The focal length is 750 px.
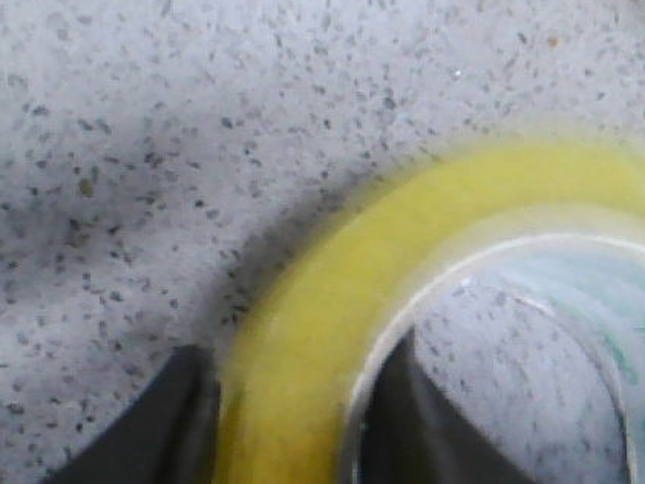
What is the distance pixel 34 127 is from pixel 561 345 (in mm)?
121

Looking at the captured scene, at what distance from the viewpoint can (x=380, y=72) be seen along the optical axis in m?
0.171

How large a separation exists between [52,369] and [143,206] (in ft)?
0.120

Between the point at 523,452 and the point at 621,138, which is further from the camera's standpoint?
the point at 621,138

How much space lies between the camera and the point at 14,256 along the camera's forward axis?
14.5 centimetres

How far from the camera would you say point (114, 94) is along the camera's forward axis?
6.13 inches

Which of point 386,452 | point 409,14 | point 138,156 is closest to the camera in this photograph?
point 386,452

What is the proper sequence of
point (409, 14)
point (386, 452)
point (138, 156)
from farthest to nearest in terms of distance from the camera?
point (409, 14), point (138, 156), point (386, 452)

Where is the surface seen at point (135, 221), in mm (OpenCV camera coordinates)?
(-38, -4, 152)

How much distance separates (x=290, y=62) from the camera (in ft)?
0.544

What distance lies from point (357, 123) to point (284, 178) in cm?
2.1

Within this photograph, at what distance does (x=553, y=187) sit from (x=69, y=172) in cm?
9.3

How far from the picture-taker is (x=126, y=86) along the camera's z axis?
0.514 feet

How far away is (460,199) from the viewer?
0.116 metres

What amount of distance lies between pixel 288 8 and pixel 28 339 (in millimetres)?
90

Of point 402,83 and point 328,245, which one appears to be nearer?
point 328,245

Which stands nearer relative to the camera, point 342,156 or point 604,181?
point 604,181

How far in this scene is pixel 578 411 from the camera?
16.7 centimetres

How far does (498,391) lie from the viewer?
6.43 inches

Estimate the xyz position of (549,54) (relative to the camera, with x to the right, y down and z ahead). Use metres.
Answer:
(0.054, -0.045, 0.182)

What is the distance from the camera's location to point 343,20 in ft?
0.561

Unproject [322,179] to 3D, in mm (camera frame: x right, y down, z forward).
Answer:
(0, -13, 163)
